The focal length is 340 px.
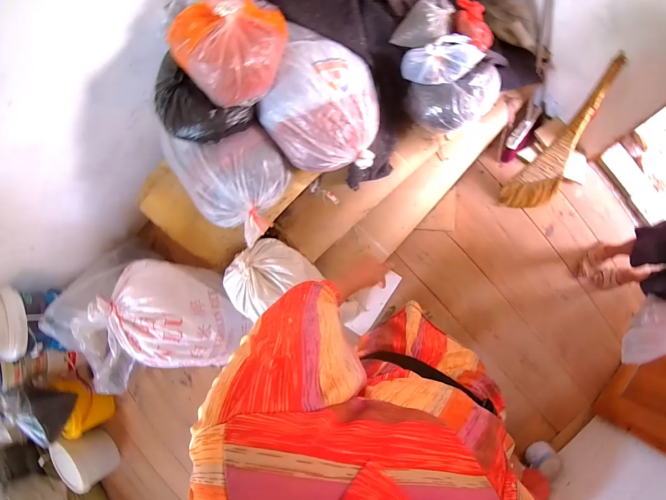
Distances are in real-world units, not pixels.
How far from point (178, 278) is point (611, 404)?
5.885ft

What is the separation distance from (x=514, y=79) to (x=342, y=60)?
68.2cm

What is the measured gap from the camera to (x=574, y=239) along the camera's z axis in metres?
1.20

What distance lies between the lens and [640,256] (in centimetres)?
82.9

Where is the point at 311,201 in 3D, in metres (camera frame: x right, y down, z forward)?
(-0.073, -0.163, 1.149)

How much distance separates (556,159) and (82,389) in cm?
253.4

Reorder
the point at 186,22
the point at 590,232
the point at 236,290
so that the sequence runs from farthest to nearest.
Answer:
the point at 590,232 → the point at 236,290 → the point at 186,22

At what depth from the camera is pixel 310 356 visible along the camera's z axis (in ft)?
0.72

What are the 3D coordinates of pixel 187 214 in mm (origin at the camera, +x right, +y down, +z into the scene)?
(-491, -121, 1072)

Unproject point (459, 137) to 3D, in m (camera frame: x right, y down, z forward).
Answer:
(0.450, -0.412, 1.131)

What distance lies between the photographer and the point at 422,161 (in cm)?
113.4

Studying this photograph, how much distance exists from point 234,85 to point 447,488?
743 mm

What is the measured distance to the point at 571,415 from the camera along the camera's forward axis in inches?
43.42

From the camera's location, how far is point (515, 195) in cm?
126.3

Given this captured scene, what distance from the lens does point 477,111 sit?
880mm

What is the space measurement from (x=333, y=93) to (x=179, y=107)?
1.238ft

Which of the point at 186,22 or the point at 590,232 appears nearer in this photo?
the point at 186,22

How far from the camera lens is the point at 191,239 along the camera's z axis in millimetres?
1091

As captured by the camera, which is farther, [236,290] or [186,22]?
[236,290]

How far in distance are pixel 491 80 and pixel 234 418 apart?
104.1cm

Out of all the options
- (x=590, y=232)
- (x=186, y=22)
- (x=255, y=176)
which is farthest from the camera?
(x=590, y=232)

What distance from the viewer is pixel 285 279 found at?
0.98 meters
